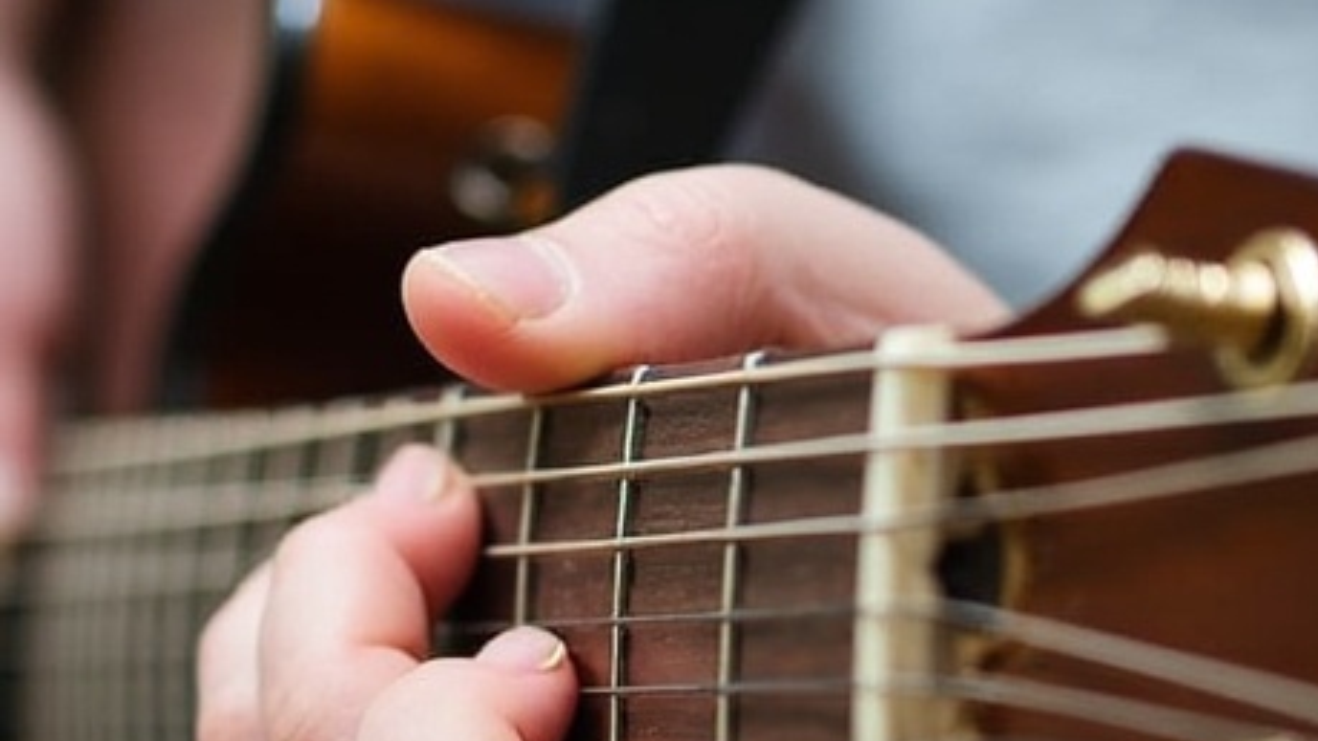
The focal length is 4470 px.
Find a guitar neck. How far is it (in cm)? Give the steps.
Position in the image: (569, 544)
Opposite edges: (18, 587), (931, 544)
Apparent size = √((931 − 18)² + (587 − 544)²) = 914 px
Actual size ≈ 10.3 cm
Depth = focal length × actual size ÷ apparent size = 4470 × 10.3 ÷ 914 = 50.4 cm
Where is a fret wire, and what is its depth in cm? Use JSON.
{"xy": [733, 575], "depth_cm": 48.2}
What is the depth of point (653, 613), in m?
0.50
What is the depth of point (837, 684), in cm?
46.4
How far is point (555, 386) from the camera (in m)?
0.52
